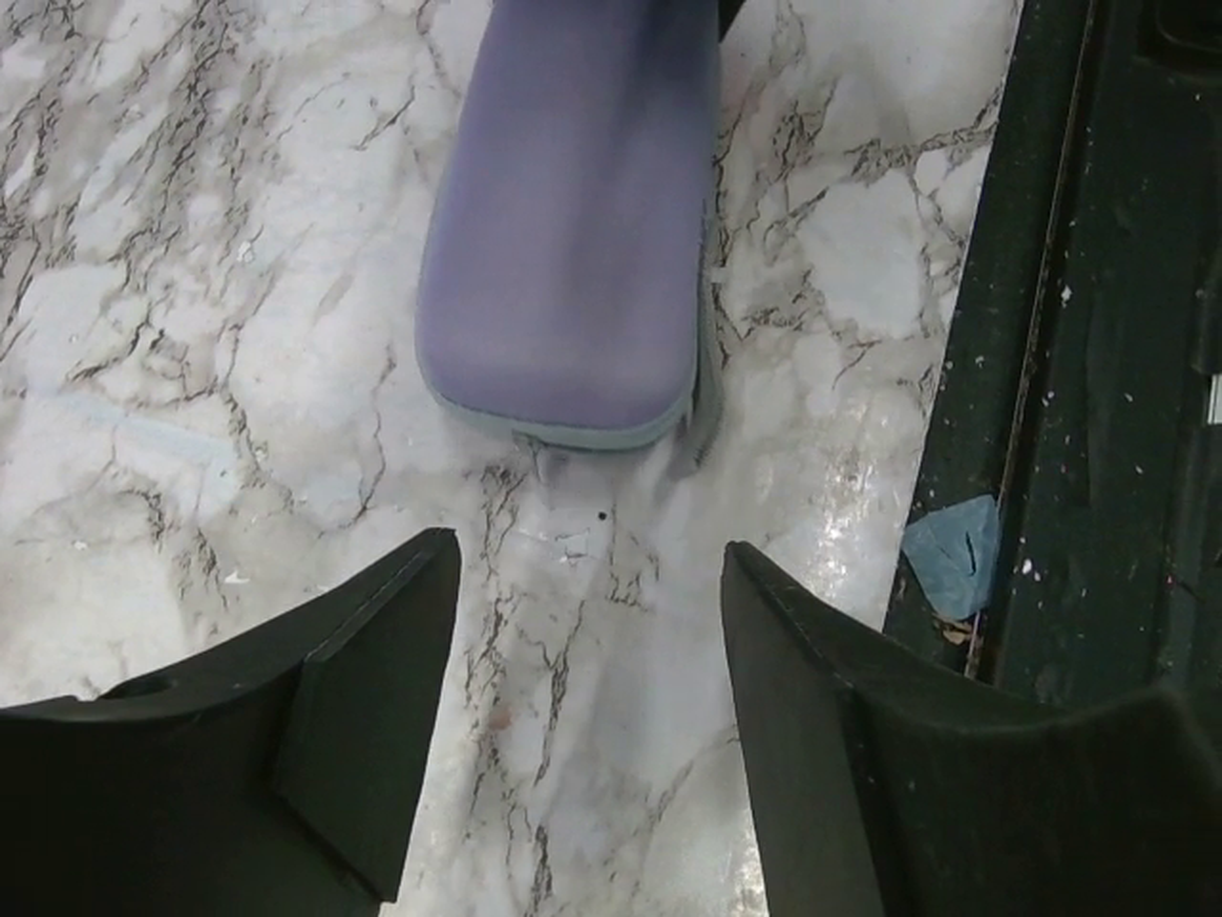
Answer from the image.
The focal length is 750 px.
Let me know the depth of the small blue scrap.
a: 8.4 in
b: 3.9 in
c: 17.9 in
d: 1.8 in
a
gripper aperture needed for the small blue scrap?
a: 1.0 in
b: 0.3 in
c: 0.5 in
a
